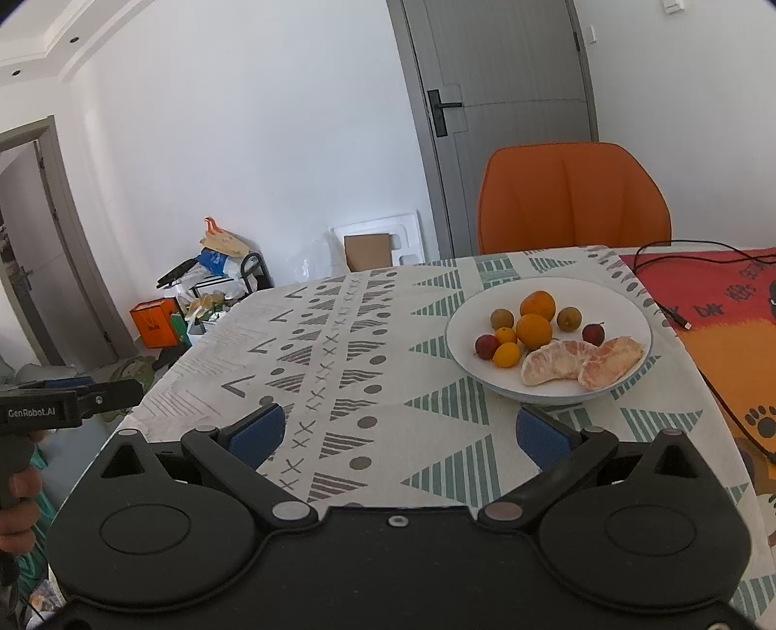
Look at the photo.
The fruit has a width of 3.6 centimetres.
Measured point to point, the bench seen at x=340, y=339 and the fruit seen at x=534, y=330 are 23.2 centimetres apart.
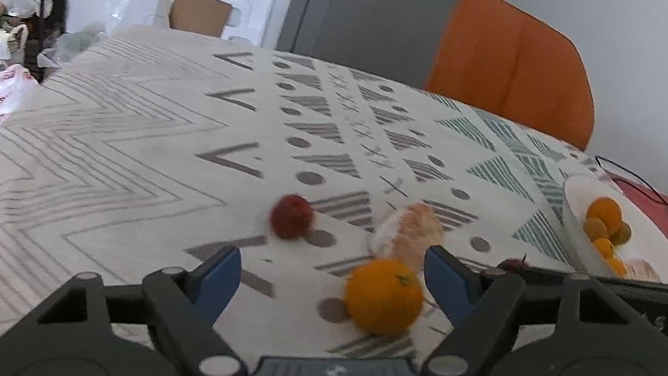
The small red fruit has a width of 2.4 centimetres.
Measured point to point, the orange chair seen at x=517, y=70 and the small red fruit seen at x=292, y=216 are 75.1 centimetres apart.
